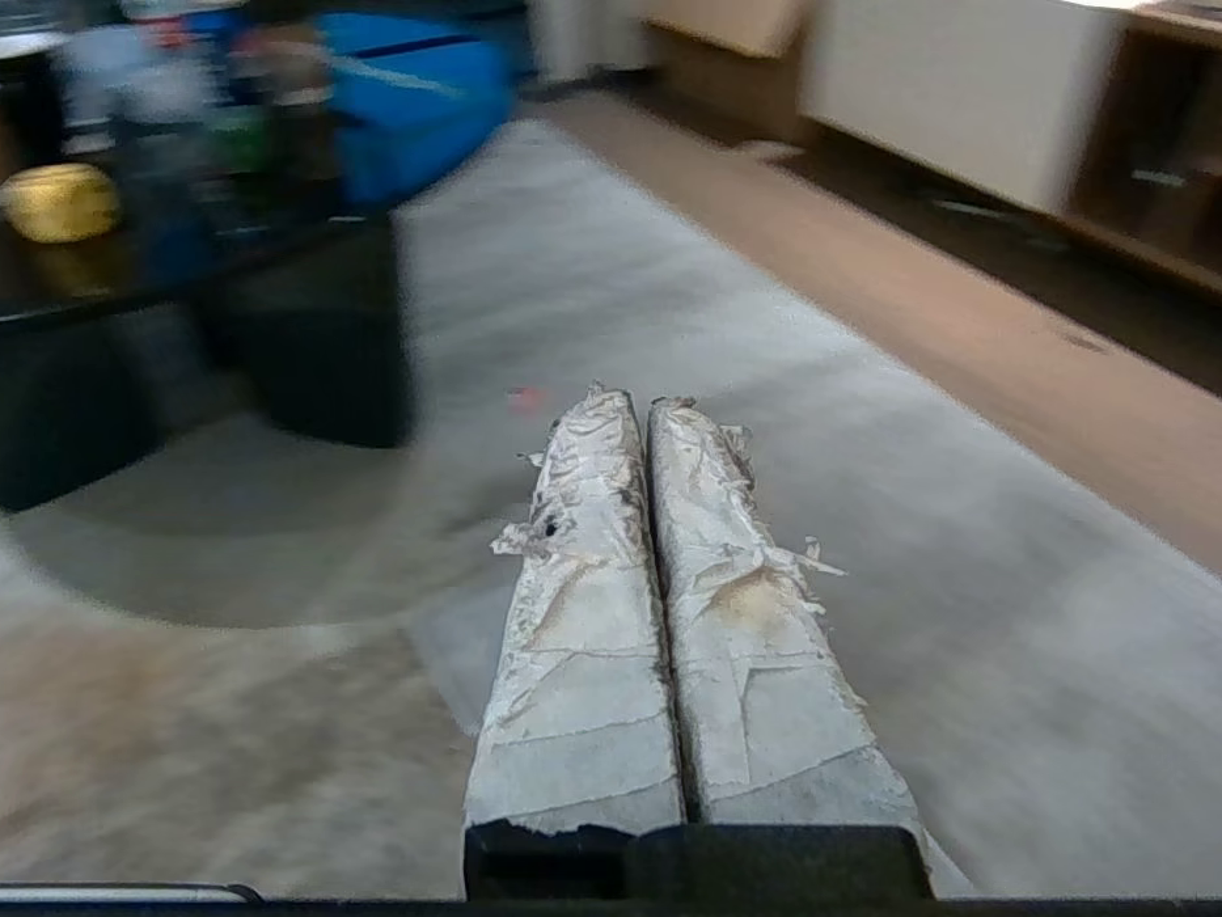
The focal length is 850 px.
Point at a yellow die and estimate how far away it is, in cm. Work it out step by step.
Location: (60, 198)
Edge pixels: (56, 166), (67, 241)
Size in the image = √((67 − 56)² + (241 − 166)²) = 76 px
Actual size ≈ 6.1 cm
Distance from the camera = focal length × actual size / size in the image = 850 × 6.1 / 76 = 68.2 cm
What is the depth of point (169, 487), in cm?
113.6
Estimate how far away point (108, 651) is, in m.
0.933
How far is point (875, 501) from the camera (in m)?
1.033
